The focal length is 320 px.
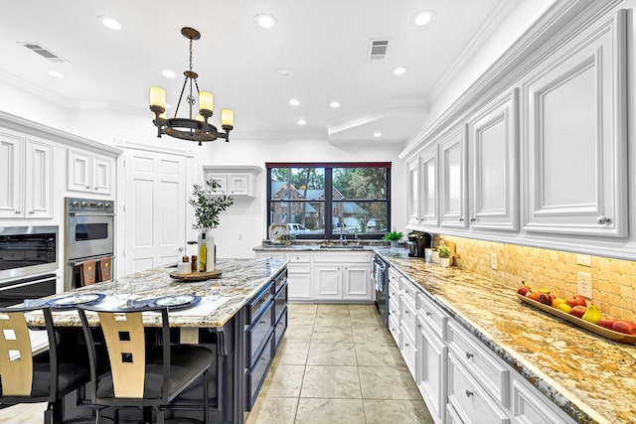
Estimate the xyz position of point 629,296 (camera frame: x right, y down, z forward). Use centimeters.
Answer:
(133, 36, 135)

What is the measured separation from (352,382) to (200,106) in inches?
105

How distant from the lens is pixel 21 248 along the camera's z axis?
317 cm

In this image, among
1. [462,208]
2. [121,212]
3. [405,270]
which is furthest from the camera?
[121,212]

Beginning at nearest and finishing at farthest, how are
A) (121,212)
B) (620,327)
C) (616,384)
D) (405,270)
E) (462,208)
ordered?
(616,384) < (620,327) < (462,208) < (405,270) < (121,212)

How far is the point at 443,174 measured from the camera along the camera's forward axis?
2893mm

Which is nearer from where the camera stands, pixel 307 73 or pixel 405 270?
pixel 405 270

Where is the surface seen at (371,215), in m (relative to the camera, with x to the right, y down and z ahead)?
(1.00, 0.07, 5.96)

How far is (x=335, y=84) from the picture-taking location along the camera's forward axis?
3803mm

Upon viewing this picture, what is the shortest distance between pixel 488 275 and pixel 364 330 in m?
1.93

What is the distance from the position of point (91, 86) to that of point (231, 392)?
399 centimetres

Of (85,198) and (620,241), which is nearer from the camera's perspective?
(620,241)

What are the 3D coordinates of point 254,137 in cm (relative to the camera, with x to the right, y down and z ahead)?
(-116, -137, 583)

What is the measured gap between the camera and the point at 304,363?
3117 millimetres

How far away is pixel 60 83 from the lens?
3838 millimetres

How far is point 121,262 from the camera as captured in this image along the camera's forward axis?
440 cm

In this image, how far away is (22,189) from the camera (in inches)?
127

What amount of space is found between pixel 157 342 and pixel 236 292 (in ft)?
1.76

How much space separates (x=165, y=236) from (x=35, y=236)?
1635 mm

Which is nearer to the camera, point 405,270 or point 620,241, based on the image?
point 620,241

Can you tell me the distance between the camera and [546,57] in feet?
4.79

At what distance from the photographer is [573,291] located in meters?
1.67

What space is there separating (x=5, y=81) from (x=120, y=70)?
140cm
